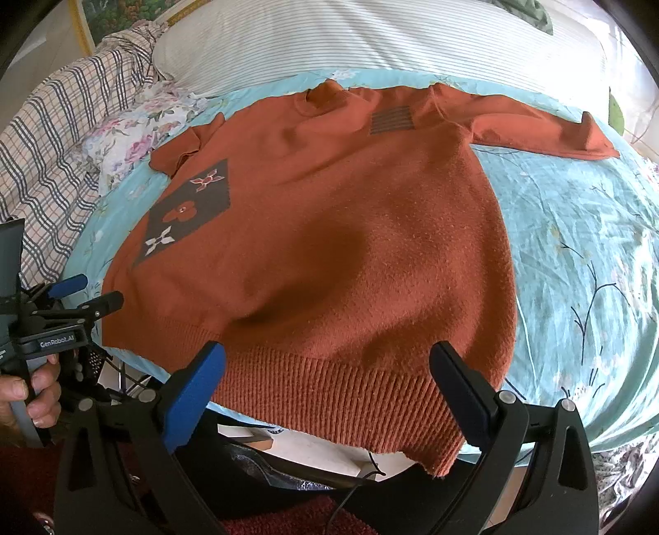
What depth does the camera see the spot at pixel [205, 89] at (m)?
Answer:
About 0.595 metres
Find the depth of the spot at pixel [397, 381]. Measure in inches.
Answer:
About 5.0 inches
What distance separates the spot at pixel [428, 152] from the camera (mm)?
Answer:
About 252 millimetres
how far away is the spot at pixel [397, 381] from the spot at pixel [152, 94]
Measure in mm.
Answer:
About 1038 millimetres
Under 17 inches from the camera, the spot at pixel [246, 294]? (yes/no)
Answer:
Yes
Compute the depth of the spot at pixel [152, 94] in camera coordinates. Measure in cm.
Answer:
About 56.0 centimetres
